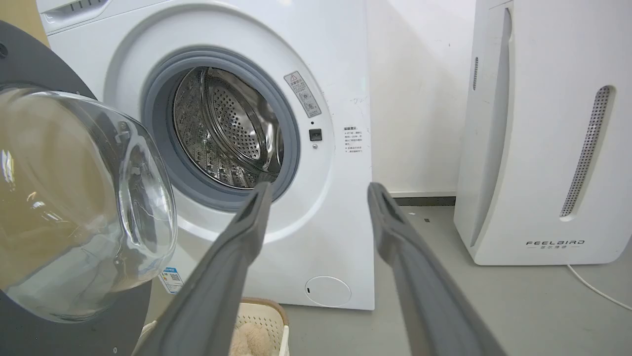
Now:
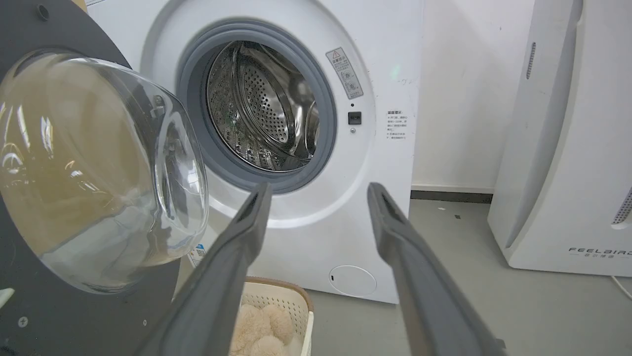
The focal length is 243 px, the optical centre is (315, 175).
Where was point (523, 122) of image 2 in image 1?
[473, 130]
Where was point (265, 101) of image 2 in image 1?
[236, 119]
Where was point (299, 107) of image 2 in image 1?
[269, 124]
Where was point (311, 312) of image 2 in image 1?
[286, 326]
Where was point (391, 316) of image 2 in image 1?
[368, 322]
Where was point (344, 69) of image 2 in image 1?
[302, 90]
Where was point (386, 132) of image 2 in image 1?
[345, 147]
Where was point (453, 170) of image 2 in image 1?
[419, 176]
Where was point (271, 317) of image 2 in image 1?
[248, 336]
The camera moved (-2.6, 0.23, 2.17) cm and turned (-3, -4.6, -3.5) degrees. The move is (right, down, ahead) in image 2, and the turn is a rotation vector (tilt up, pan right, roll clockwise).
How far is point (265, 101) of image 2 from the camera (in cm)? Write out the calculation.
Same point in image 1: (236, 119)
Lens distortion: small
Corrected for the turn = (236, 119) rotated by (3, 4.6, 3.5) degrees = (260, 103)
Shift in x = 260 - 265 = -5 px, too small to triangulate
Depth ≈ 83.4 cm
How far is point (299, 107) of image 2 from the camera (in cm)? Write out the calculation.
Same point in image 1: (269, 124)
Lens distortion: small
Corrected for the turn = (269, 124) rotated by (3, 4.6, 3.5) degrees = (292, 109)
Shift in x = 292 - 299 = -7 px, too small to triangulate
Depth ≈ 81.3 cm
